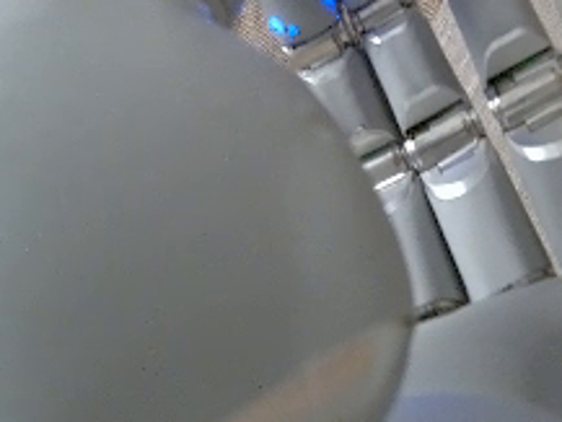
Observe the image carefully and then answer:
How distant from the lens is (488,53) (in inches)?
4.13

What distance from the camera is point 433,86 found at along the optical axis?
11.1cm

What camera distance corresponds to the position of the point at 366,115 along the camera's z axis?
116 mm

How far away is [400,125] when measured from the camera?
0.11m

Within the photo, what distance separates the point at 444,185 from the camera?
0.339 feet
